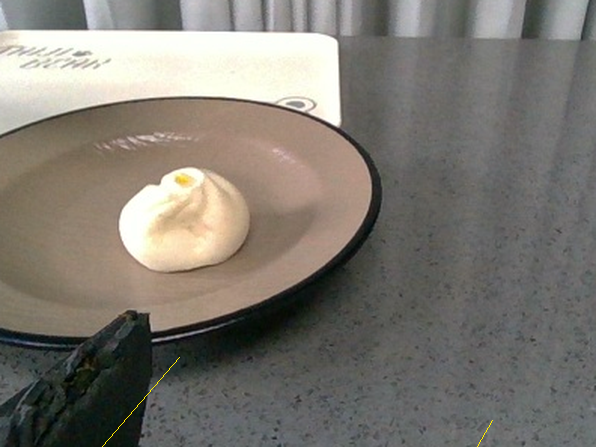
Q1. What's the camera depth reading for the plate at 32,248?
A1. 30.2 centimeters

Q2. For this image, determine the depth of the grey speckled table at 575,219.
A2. 35.8 centimeters

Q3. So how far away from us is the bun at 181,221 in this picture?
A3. 26.7 centimeters

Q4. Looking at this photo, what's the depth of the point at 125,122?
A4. 37.6 centimeters

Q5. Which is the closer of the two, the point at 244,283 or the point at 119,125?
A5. the point at 244,283

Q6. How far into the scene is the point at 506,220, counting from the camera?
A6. 35.8 centimeters

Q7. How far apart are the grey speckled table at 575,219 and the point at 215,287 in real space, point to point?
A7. 22.5 centimeters

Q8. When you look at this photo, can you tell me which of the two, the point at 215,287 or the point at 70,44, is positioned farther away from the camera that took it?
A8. the point at 70,44

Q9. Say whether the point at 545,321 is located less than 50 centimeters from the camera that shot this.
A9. yes

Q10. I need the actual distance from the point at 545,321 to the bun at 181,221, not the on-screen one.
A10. 17.6 centimeters

